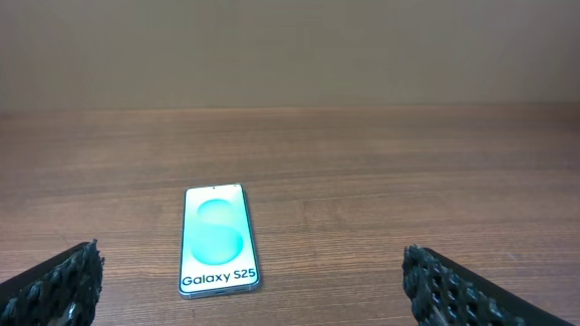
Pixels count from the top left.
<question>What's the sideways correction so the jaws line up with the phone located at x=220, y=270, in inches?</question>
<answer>Left 1.3 in.</answer>
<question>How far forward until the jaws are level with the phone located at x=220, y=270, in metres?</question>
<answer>0.140 m.</answer>
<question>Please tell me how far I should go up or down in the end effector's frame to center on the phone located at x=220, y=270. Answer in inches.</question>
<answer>Down 6.0 in.</answer>
